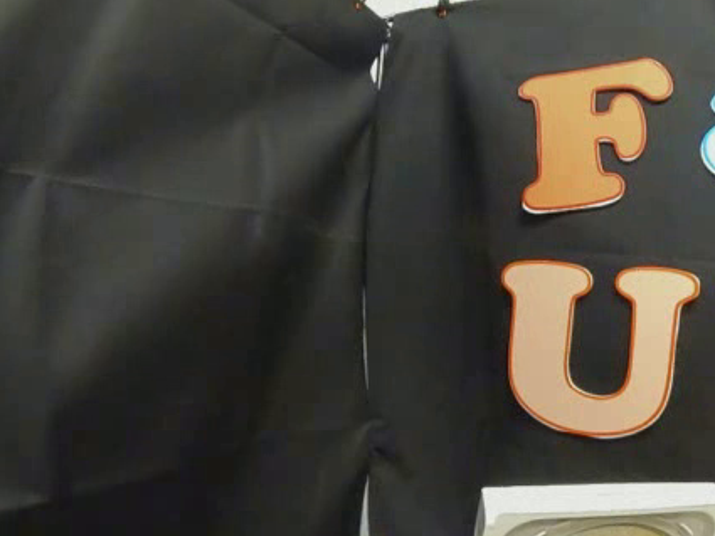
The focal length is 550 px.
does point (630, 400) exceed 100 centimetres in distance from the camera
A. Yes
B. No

B

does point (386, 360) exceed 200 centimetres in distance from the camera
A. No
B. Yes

A

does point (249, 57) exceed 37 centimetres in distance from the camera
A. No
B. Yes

B

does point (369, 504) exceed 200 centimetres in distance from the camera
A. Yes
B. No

B

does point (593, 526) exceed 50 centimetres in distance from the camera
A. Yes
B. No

B

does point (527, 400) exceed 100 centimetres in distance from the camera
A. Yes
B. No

B

